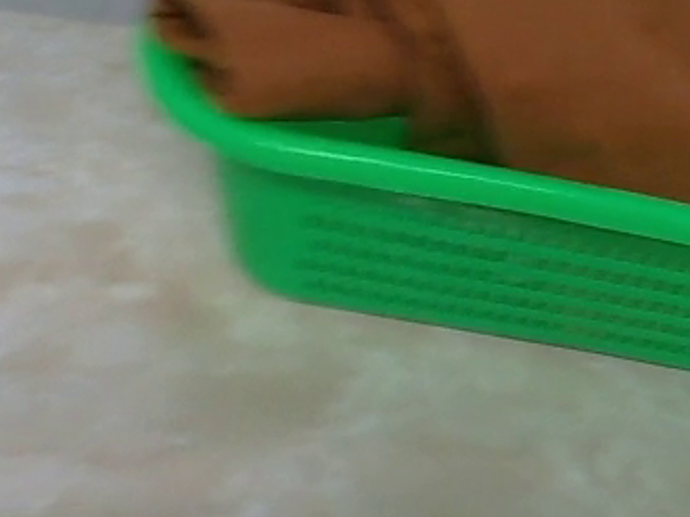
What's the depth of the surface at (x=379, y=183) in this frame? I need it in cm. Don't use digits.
Twenty-five centimetres.

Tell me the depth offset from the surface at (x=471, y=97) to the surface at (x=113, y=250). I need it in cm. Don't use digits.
Ten centimetres.

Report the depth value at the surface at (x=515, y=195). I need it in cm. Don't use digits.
Twenty-five centimetres.

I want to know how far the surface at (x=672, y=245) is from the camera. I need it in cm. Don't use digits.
Twenty-eight centimetres.

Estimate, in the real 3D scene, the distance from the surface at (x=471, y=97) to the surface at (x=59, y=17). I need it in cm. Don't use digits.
Thirty-two centimetres.

